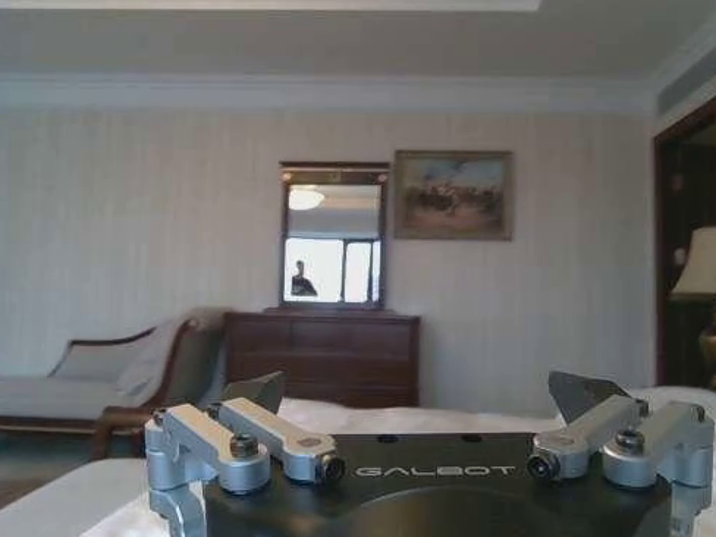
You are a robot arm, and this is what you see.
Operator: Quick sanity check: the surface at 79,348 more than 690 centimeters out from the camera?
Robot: no
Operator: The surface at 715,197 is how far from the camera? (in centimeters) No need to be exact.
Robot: 345
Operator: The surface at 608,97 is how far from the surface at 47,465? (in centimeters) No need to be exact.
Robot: 411
